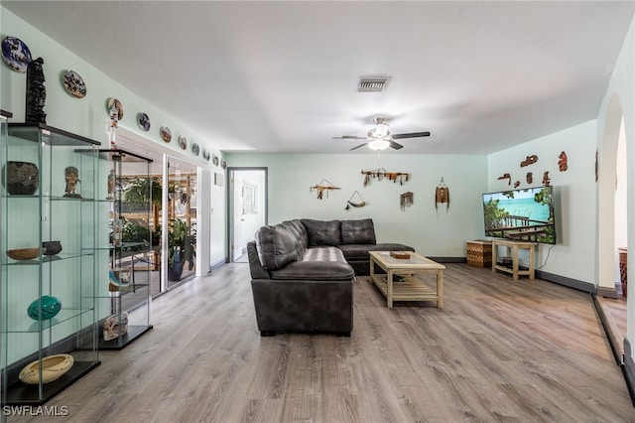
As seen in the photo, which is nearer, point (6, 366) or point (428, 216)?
point (6, 366)

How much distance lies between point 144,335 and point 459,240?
5903 mm

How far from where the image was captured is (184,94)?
298 cm

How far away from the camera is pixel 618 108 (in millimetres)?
2816

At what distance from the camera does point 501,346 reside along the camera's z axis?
2273mm

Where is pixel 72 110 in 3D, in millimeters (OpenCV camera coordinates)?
(-1977, -814, 2219)

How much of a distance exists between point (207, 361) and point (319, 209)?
4.24 m

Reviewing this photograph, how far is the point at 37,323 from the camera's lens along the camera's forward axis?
1744 mm

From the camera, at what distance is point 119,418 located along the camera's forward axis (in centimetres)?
148

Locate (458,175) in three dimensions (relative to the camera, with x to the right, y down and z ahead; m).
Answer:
(3.11, -0.80, 6.04)

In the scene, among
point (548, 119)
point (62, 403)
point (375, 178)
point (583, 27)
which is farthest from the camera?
point (375, 178)

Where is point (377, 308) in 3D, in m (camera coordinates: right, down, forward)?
(0.70, 1.12, 3.19)

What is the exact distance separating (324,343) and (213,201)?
3735 mm

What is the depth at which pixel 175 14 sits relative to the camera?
175 cm

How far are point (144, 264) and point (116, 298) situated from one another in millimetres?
739

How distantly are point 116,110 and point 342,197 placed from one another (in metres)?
4.25

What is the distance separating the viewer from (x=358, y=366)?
1.97 metres

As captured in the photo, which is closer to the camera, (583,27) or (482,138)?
(583,27)

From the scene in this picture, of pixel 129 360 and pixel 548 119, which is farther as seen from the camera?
pixel 548 119

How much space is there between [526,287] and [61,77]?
586 centimetres

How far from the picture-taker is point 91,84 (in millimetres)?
2396

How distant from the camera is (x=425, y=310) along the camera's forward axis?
3.13m

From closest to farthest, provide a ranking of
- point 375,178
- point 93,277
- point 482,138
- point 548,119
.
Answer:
1. point 93,277
2. point 548,119
3. point 482,138
4. point 375,178
